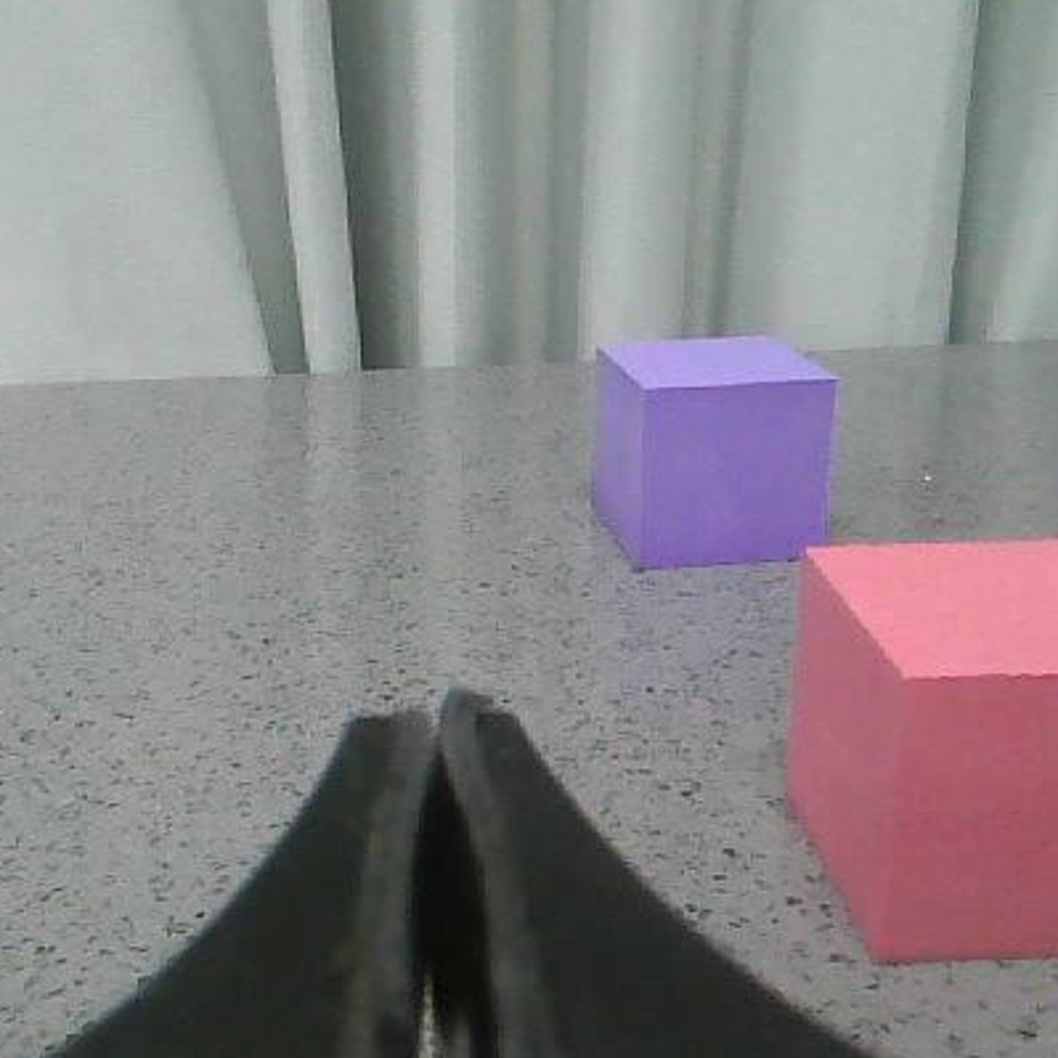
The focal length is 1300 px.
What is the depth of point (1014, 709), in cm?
22.2
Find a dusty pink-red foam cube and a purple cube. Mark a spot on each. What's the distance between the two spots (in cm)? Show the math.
Dusty pink-red foam cube: at (1019, 727), depth: about 22.3 cm
Purple cube: at (711, 425), depth: about 39.7 cm
Difference in the image plane: about 6.3 cm
Depth difference = 39.7 - 22.3 = 17.4 cm
Straight-line distance = sqrt(difference in the image plane^2 + depth difference^2) = sqrt(6.3^2 + 17.4^2) = 18.5 cm
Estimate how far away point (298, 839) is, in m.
0.094
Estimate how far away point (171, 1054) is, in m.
0.066
